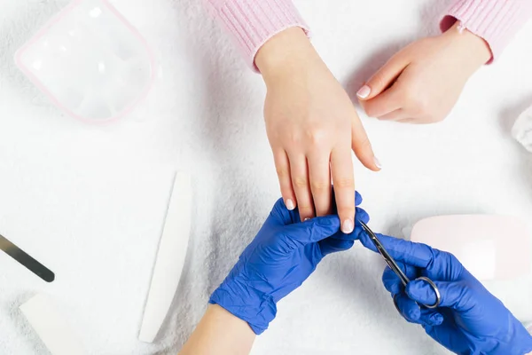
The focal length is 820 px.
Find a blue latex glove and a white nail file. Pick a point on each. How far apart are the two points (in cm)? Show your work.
Blue latex glove: at (280, 263), depth ~ 73.8 cm
White nail file: at (168, 258), depth ~ 79.6 cm
Offset across the image ~ 10.7 cm
Depth offset = 79.6 - 73.8 = 5.8 cm
Total distance = sqrt(offset across the image**2 + depth offset**2) = sqrt(10.7**2 + 5.8**2) = 12.2 cm
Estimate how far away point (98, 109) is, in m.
0.800
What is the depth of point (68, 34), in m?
0.787
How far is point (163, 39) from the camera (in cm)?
82.5
